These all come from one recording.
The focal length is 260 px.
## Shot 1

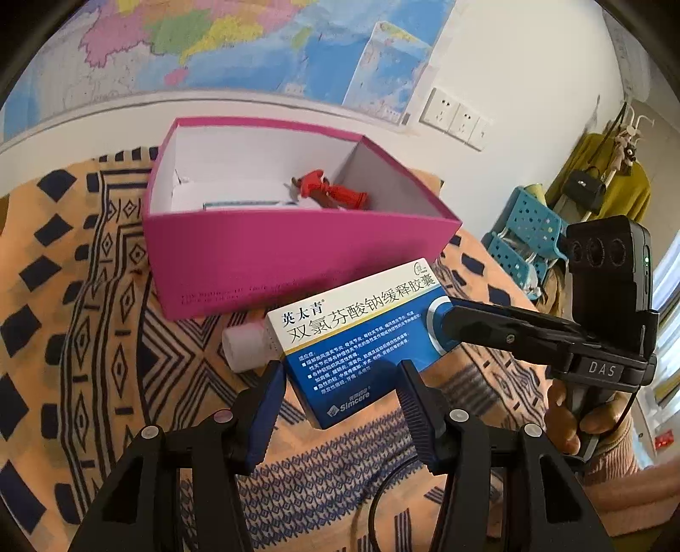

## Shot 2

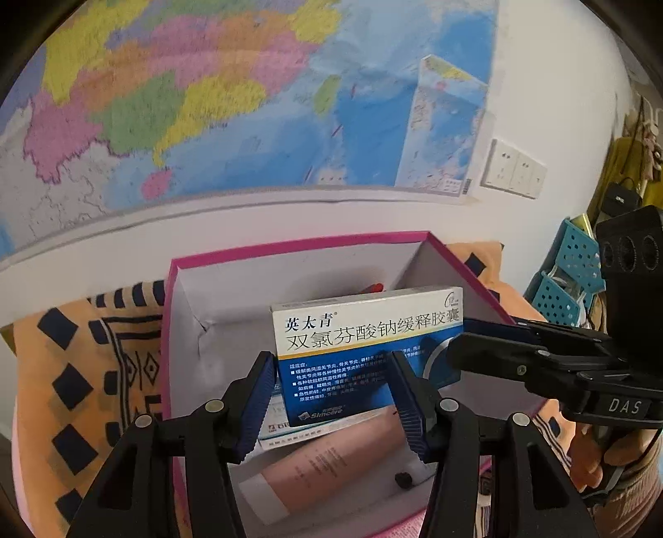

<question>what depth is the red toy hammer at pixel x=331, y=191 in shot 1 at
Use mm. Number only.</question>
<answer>372</answer>
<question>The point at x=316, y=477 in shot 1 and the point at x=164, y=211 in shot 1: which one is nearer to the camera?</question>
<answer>point at x=316, y=477 in shot 1</answer>
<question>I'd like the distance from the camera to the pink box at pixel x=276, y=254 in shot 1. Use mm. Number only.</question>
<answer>185</answer>
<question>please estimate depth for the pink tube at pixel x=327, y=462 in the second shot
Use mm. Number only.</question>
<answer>172</answer>
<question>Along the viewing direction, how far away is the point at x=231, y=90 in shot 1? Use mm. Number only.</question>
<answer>265</answer>
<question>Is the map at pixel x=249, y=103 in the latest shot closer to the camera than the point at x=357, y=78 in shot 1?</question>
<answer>Yes.</answer>
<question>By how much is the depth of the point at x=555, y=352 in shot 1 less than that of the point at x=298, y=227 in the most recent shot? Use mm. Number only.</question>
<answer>196</answer>
